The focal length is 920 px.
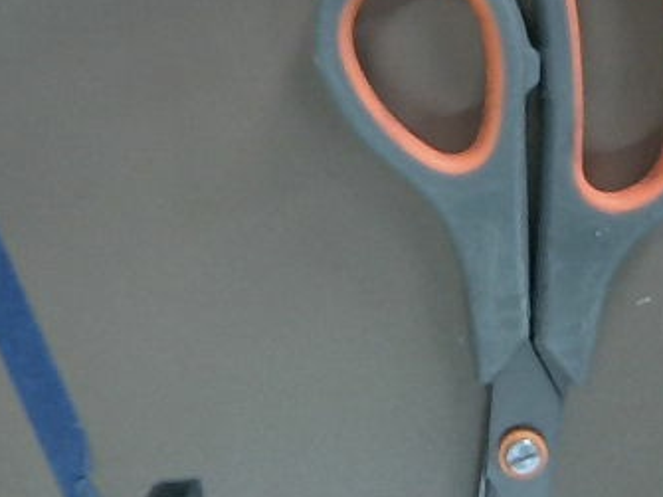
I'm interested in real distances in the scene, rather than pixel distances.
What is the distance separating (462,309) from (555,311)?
0.066ft

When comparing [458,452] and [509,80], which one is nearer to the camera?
[509,80]

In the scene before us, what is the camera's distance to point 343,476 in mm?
206

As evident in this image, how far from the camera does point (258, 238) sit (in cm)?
19.4

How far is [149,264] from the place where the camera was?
195mm

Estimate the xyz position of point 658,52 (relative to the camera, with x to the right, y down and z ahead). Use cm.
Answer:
(6.7, -4.0, 18.1)

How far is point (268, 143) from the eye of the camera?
18.8 cm

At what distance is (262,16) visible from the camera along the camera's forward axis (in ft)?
0.597

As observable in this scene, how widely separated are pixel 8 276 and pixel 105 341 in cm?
2.4

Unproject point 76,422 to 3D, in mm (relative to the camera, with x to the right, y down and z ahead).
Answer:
(-54, 37, 204)

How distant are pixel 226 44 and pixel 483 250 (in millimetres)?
66

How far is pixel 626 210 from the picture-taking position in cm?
18.2

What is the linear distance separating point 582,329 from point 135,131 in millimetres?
100

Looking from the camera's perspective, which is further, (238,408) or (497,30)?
(238,408)

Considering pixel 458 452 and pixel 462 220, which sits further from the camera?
pixel 458 452

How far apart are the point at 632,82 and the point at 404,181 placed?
5.1 cm

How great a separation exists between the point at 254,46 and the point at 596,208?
3.01 inches

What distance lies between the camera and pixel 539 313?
188 millimetres

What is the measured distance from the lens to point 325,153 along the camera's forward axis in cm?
18.9

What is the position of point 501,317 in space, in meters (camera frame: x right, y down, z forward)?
(0.035, 0.014, 0.189)

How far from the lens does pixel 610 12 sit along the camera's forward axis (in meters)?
0.180
